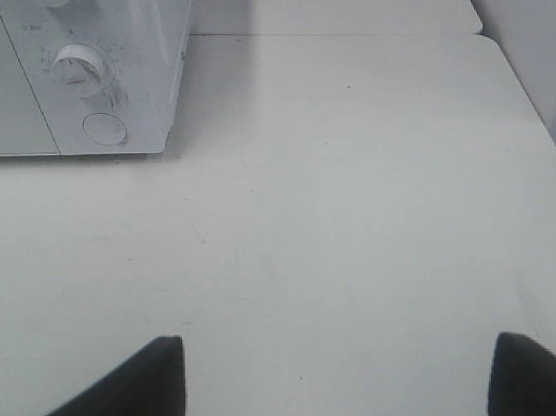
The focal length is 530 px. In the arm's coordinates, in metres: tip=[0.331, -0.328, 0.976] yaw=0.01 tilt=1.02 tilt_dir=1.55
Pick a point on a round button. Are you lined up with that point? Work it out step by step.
Round button: at (105, 128)
Going straight down, the gripper lands: below the picture
Offset right in the picture: about -0.186 m
Offset up in the picture: about 0.316 m
Picture right, in the arm's axes = (cos(yaw), sin(yaw)) = (cos(0.01), sin(0.01)) = (1.000, 0.010)
Picture up, in the arm's axes = (-sin(yaw), cos(yaw)) = (-0.010, 1.000)
Move = offset right * picture right + offset up * picture up = -0.186 * (1.000, 0.010) + 0.316 * (-0.010, 1.000) = (-0.189, 0.314) m
New position = tip + move = (0.331, -0.328) + (-0.189, 0.314) = (0.142, -0.014) m
Length of the move = sqrt((-0.189)^2 + 0.314^2) = 0.366 m
Lined up (within 0.02 m)? 0.366 >= 0.02, so no
